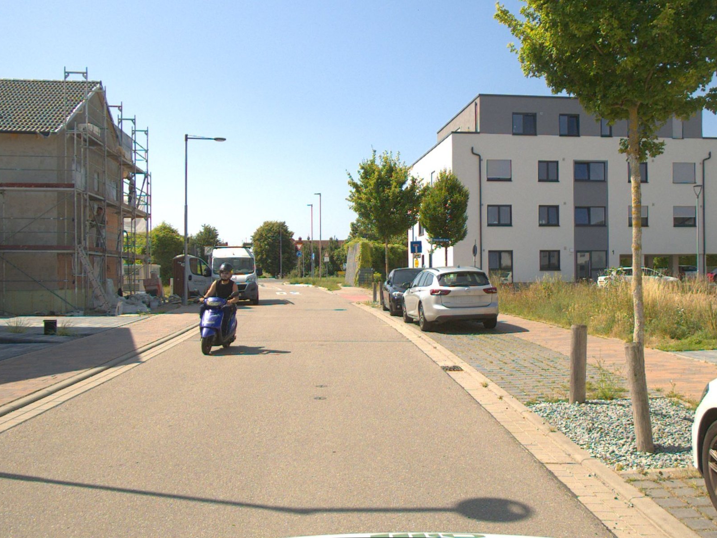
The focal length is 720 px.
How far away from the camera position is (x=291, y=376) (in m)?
10.5

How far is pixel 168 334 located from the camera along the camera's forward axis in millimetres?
16517

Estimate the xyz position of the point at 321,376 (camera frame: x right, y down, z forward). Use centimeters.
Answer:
(-53, 147, 1046)

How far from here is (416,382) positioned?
9996 millimetres

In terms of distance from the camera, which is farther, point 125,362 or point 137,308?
point 137,308

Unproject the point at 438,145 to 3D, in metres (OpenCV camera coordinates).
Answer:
(5.67, -8.29, 50.88)

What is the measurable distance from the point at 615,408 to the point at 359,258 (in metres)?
55.8

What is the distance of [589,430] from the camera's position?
661 cm

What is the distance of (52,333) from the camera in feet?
51.7

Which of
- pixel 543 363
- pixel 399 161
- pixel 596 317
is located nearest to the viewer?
pixel 543 363

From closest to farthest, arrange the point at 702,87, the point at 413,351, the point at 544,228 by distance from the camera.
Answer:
1. the point at 702,87
2. the point at 413,351
3. the point at 544,228

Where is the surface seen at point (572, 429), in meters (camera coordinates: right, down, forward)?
(2.01, 1.44, 6.76)

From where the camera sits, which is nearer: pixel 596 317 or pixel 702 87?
pixel 702 87

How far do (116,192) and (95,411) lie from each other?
93.2ft

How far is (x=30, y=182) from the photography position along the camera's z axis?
1017 inches

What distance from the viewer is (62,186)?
25.0 meters

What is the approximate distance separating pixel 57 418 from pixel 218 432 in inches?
76.4

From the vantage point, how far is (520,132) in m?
47.6

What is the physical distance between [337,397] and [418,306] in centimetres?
949

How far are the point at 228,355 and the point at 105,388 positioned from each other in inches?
138

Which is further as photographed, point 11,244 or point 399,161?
point 399,161

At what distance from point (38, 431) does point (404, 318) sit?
49.3ft

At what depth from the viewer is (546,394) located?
341 inches
